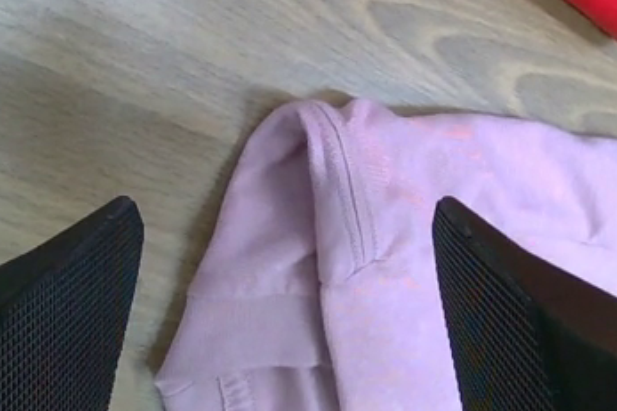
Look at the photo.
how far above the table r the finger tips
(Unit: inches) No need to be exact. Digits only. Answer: 3
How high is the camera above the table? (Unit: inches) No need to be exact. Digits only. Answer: 8
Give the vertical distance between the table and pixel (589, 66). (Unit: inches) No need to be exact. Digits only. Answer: 0
